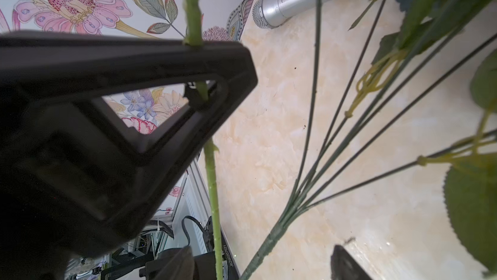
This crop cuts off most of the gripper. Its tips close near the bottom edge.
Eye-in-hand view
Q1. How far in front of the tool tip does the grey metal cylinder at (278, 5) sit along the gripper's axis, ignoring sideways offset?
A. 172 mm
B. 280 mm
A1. B

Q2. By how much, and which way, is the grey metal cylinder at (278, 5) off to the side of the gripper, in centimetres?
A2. Right by 2.0 cm.

